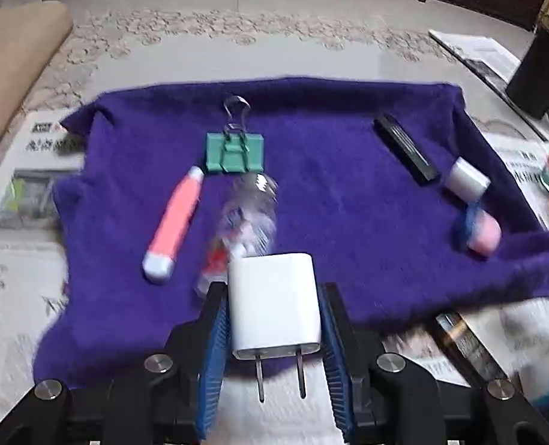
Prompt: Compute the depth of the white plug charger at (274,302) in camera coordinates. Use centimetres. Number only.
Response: 10.3

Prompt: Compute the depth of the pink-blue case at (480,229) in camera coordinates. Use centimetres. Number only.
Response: 24.7

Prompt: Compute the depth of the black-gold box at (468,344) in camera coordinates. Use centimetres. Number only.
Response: 20.7

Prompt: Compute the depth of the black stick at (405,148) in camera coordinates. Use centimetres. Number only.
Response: 29.8

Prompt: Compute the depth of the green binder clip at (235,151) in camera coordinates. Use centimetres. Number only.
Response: 26.7

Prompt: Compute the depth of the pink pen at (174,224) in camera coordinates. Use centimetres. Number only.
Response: 22.7

